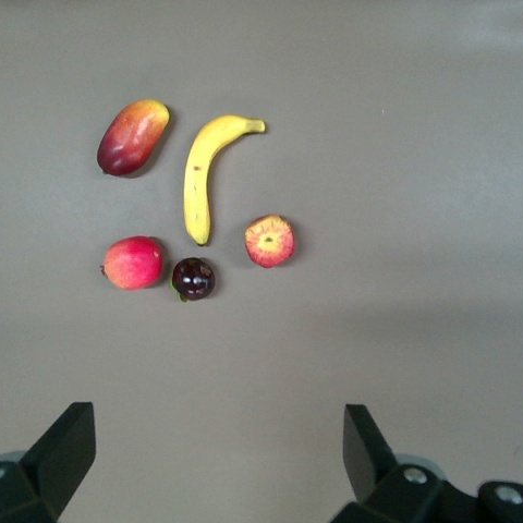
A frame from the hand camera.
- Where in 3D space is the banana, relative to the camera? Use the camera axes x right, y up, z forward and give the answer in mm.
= (-57, 125, 574)
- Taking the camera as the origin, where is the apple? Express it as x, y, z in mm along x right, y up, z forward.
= (33, 32, 550)
